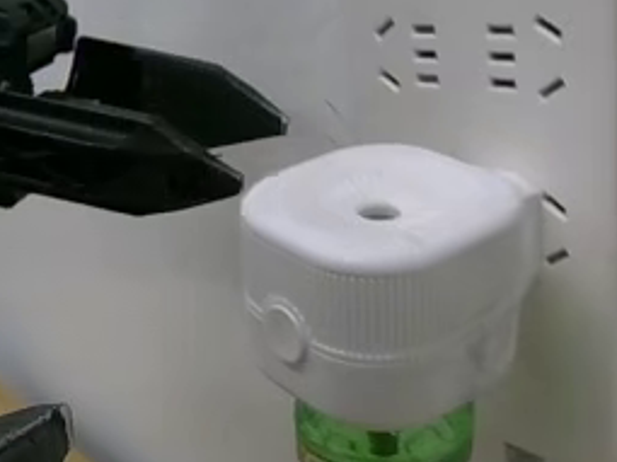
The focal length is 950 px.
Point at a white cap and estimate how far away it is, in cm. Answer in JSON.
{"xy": [390, 257], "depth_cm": 18.9}
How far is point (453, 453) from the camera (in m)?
0.227
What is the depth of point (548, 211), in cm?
23.2
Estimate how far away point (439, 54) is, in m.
0.236
